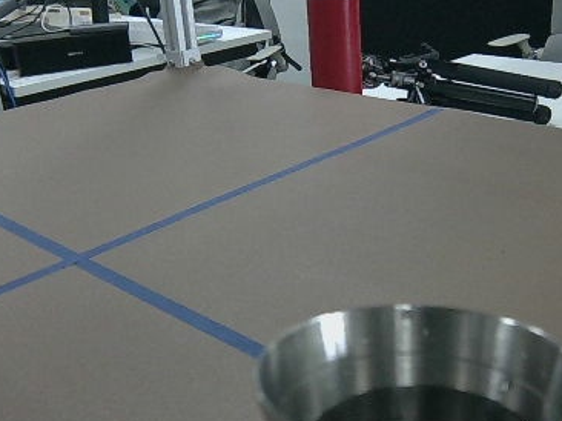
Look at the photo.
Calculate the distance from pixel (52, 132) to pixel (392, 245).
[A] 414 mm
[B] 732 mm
A
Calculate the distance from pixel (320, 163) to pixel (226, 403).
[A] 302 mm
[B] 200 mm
A
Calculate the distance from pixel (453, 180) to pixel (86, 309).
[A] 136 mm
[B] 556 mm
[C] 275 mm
C
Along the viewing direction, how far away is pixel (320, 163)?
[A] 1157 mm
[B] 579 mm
B
